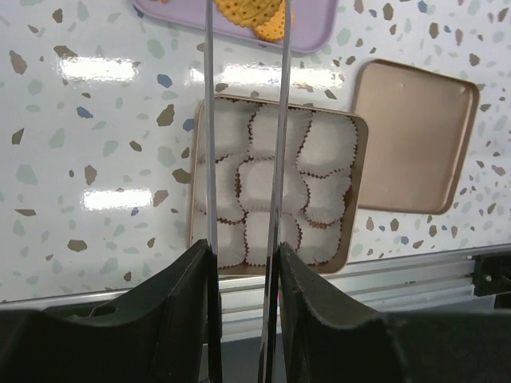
Seen in this image, does the tin at pixel (354, 197) lie right or left of the gripper?
Answer:
right
The tin at pixel (354, 197) doesn't move. Which direction in the frame, up or down, does the tray at pixel (316, 24) have to travel to reach it?
Answer:
down
Is my hand over to the left of the tray at pixel (316, 24)?
Answer:
Yep.
fingertips past the tray at pixel (316, 24) after moving the gripper 70 centimetres forward?
Answer:
Yep.
